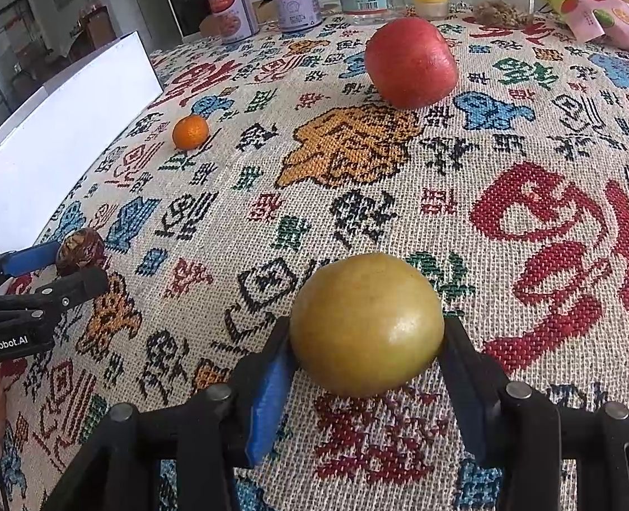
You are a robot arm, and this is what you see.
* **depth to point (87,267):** 19.7 centimetres.
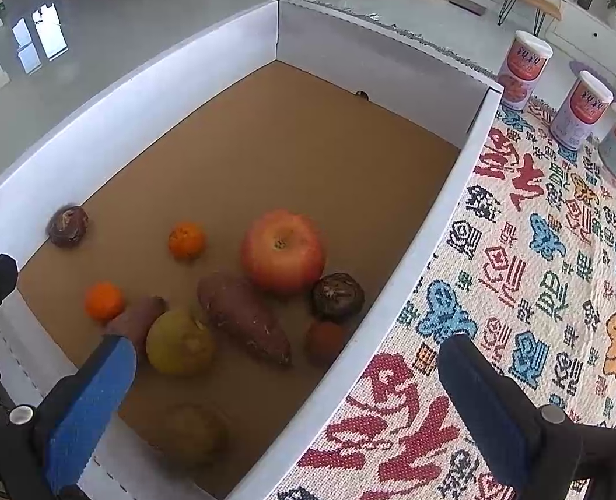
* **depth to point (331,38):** 38.8 centimetres.
